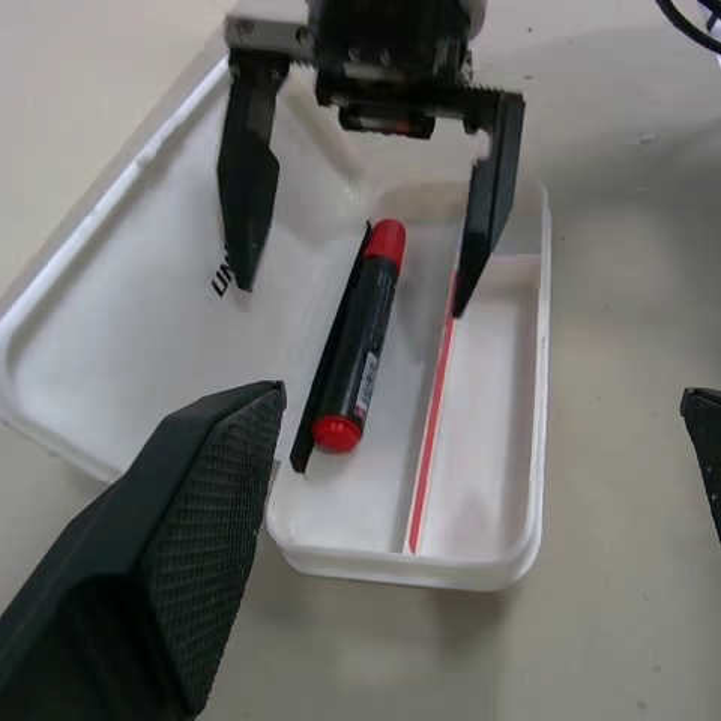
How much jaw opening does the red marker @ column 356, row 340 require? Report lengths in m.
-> 0.016 metres.
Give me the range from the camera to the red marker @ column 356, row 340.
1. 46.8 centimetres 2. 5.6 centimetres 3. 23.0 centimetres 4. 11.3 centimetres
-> 3
